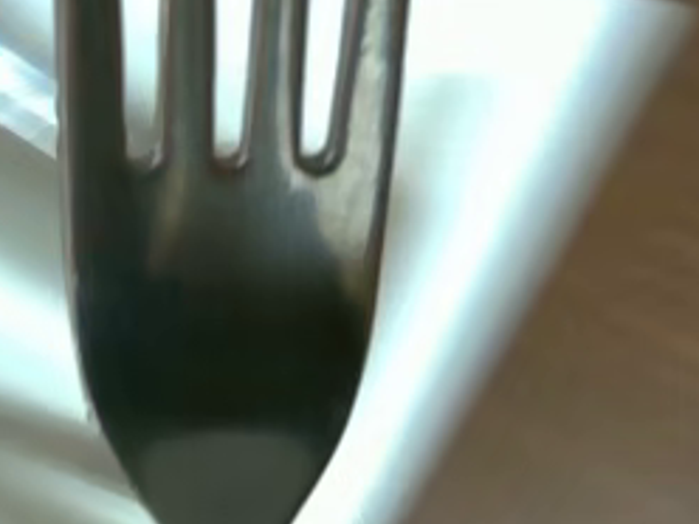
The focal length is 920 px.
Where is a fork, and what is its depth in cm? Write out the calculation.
Position in the image: (224, 240)
Opposite edges: (73, 308), (369, 314)
Apparent span = sqrt((369 - 73)^2 + (314 - 308)^2) = 296 px
Actual span: about 2.8 cm
Distance = focal length * actual span / apparent span = 920 * 2.8 / 296 = 8.7 cm
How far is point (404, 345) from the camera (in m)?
0.228
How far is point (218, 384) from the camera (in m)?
0.087
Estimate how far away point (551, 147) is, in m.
0.242
